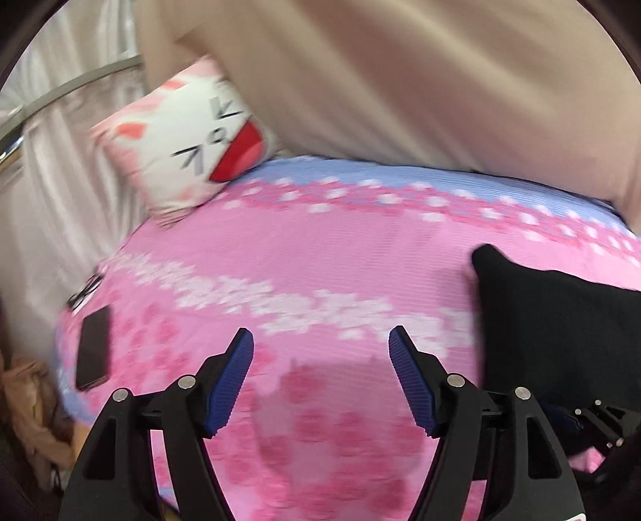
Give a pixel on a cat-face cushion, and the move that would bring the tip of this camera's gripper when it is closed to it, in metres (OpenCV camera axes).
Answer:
(188, 136), offset (-0.283, -0.318, 0.284)

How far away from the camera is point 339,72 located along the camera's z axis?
0.361 metres

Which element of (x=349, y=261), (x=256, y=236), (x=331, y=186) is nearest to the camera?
(x=349, y=261)

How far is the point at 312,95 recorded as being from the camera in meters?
0.427

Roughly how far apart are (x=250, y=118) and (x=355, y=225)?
395 millimetres

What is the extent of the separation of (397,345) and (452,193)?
1.358 feet

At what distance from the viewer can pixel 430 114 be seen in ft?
1.184

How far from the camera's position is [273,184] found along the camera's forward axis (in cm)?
53.1

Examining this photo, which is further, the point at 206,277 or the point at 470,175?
the point at 470,175

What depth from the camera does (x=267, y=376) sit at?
220 millimetres

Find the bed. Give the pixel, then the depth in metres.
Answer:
[320,256], 0.336 metres

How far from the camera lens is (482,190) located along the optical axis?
1.328ft

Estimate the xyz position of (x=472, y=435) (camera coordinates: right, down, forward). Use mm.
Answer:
(41, 46, 47)

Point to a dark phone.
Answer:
(92, 348)

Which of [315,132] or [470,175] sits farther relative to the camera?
[315,132]

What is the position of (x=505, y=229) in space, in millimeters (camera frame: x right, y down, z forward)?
(300, -65, 321)

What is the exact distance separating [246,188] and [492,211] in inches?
20.49

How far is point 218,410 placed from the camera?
70mm

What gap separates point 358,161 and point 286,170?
176 mm

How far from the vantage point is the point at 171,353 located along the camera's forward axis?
0.245m
